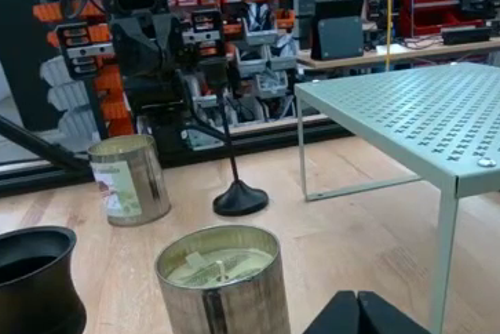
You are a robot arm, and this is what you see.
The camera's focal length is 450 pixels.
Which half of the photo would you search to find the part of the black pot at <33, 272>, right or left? left
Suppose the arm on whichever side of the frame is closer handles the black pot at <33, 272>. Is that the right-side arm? no
